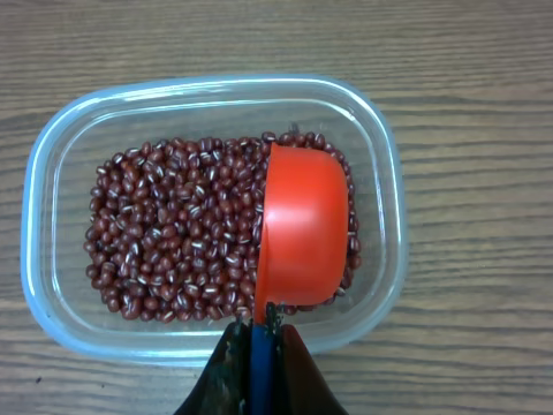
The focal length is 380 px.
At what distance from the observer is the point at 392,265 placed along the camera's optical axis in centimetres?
14.7

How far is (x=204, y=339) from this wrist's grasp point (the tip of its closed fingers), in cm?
6.2

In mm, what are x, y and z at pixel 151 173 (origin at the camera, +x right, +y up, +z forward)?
(-60, 16, 178)

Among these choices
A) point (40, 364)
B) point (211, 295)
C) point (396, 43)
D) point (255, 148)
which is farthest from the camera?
point (396, 43)

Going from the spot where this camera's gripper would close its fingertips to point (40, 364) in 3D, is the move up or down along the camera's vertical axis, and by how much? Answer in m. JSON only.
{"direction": "down", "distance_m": 0.057}

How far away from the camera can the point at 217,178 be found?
0.598 ft

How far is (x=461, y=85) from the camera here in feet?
0.770

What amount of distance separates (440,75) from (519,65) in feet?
0.165

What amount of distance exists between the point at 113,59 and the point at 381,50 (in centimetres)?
17.5

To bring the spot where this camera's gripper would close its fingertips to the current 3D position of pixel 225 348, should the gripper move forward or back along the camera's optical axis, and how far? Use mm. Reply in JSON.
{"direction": "back", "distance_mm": 20}

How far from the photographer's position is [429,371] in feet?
0.685

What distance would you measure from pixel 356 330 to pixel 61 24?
0.267 m

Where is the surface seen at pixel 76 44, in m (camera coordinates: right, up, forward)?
(-0.134, 0.109, 0.246)

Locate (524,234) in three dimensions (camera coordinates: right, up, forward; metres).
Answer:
(0.145, -0.016, 0.219)

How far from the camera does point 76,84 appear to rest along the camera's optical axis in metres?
0.242

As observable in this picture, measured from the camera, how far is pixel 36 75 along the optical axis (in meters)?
0.244

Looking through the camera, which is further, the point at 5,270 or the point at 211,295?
the point at 5,270

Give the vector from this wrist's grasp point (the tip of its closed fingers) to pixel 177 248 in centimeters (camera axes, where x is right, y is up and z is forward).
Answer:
(-4.3, 1.6, 7.5)

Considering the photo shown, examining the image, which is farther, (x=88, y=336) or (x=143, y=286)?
(x=143, y=286)

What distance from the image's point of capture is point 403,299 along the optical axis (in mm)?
215

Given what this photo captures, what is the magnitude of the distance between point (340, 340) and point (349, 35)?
192 millimetres

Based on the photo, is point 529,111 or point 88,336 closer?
point 88,336

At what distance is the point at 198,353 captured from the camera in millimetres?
144

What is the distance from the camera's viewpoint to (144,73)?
24.2 centimetres

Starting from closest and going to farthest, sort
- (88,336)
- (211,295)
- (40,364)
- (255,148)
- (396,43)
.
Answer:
(88,336) → (211,295) → (255,148) → (40,364) → (396,43)

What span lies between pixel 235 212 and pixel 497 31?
20.8 centimetres

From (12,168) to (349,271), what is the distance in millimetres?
217
